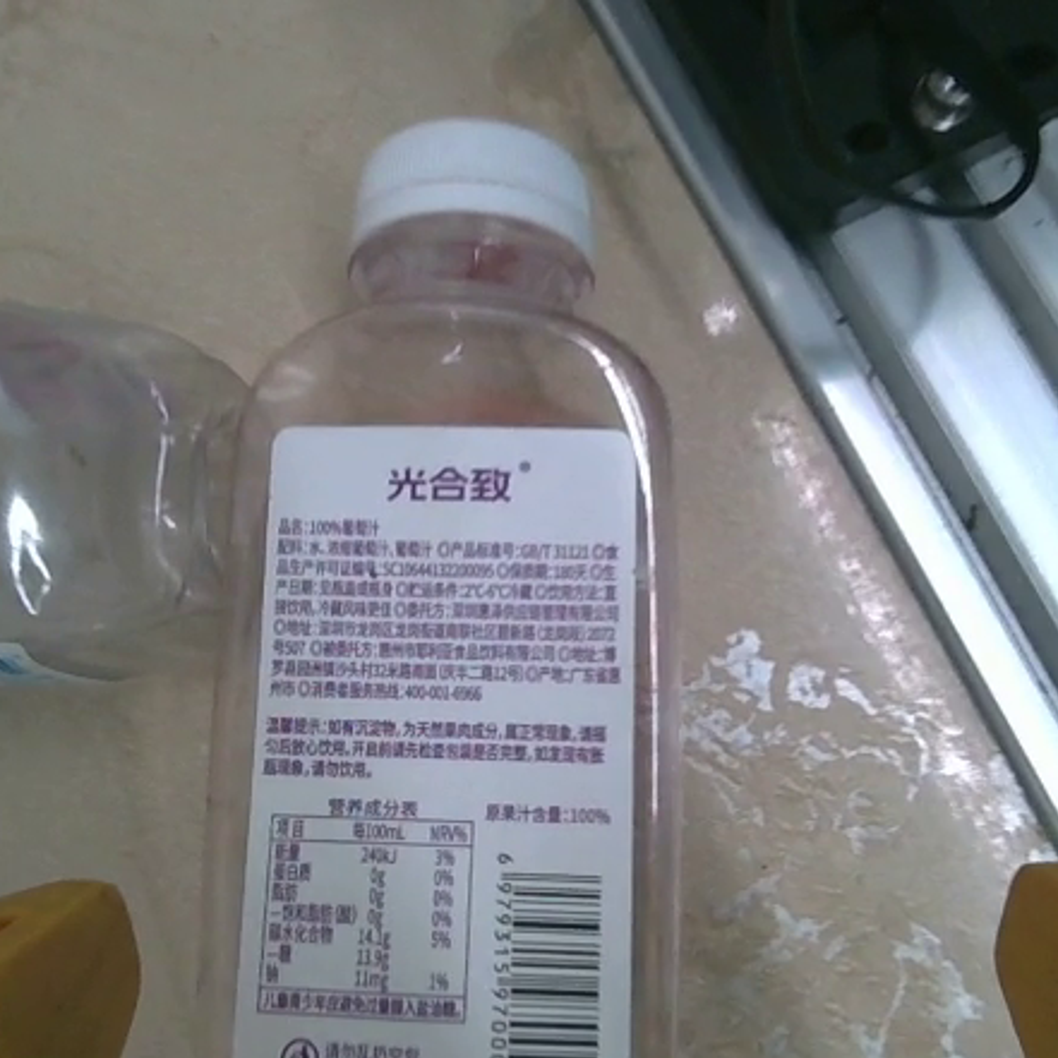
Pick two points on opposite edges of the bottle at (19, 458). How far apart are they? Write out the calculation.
Real span ≈ 5.4 cm
Edges: (19, 305), (19, 682)
Span in pixels = 682 − 305 = 377 px
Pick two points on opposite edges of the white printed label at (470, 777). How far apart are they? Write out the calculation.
Real span ≈ 5.2 cm
Edges: (254, 770), (633, 783)
Span in pixels = √((633 − 254)² + (783 − 770)²) = 379 px
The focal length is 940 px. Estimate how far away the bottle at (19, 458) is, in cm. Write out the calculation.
Depth = focal length × real span / span in pixels = 940 × 5.4 / 377 = 13.5 cm
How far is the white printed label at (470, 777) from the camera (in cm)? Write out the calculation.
Depth = focal length × real span / span in pixels = 940 × 5.2 / 379 = 12.9 cm
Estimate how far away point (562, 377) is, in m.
0.13
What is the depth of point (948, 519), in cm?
17.0
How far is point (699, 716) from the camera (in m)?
0.17
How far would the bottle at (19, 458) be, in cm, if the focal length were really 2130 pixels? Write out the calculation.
Depth = focal length × real span / span in pixels = 2130 × 5.4 / 377 = 30.5 cm
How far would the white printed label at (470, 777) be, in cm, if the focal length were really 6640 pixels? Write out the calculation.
Depth = focal length × real span / span in pixels = 6640 × 5.2 / 379 = 91.1 cm
